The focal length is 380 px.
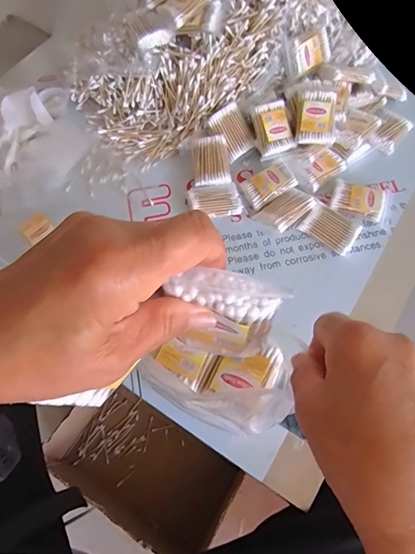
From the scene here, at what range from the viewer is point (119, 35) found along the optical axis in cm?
58.2

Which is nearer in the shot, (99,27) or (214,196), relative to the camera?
(214,196)

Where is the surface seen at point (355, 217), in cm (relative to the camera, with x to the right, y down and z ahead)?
(22.2, -8.9, 57.0)

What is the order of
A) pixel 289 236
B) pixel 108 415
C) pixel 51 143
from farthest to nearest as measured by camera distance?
pixel 108 415, pixel 51 143, pixel 289 236

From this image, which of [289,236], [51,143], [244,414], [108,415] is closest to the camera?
[244,414]

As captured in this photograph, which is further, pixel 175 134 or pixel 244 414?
pixel 175 134

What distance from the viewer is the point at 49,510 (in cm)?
38.8

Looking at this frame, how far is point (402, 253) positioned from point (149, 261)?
507 mm

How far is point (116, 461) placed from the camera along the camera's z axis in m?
0.828

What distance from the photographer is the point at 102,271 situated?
0.440 feet

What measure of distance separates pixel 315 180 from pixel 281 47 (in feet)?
0.684

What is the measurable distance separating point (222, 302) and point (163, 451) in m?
0.768

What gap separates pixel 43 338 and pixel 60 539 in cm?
34.5

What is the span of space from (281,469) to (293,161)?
0.423m

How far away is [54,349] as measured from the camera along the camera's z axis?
14.3 centimetres

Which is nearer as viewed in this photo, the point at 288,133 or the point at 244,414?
the point at 244,414

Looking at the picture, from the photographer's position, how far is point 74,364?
0.148 meters

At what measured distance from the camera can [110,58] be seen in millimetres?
588

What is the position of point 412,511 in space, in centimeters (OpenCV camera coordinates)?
(8.3, 9.5, 15.4)

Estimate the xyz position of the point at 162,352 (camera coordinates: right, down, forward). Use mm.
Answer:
(-40, 66, 334)

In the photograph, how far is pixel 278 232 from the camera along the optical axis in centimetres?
55.1

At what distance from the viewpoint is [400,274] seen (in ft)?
1.765

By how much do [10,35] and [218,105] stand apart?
1.328m
